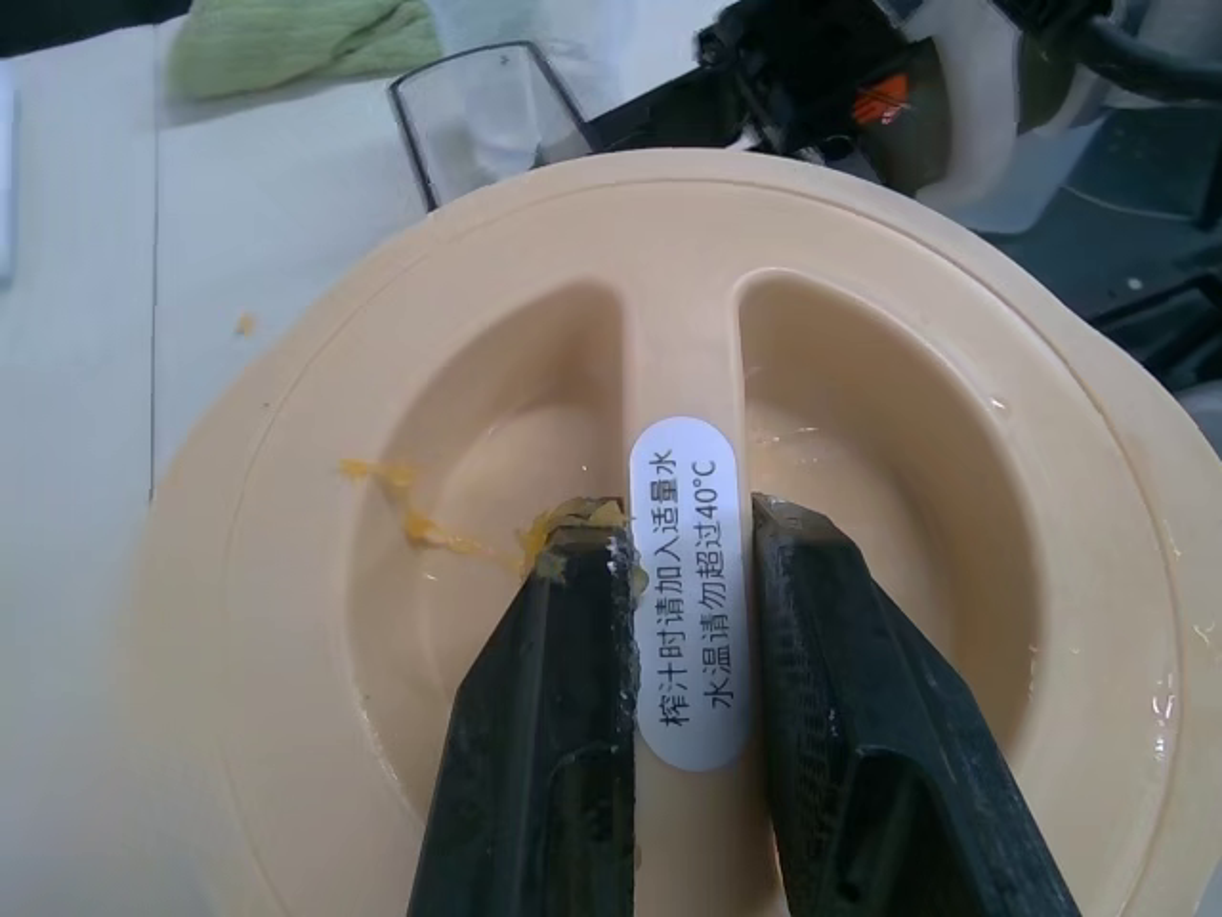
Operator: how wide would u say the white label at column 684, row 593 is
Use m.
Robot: 0.012 metres
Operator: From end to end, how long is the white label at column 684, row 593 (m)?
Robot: 0.042 metres
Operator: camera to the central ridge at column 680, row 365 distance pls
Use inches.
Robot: 4.0 inches
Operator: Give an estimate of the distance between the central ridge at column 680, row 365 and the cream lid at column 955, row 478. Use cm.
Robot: 4.4 centimetres
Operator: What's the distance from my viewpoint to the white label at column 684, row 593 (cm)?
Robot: 8.6 centimetres
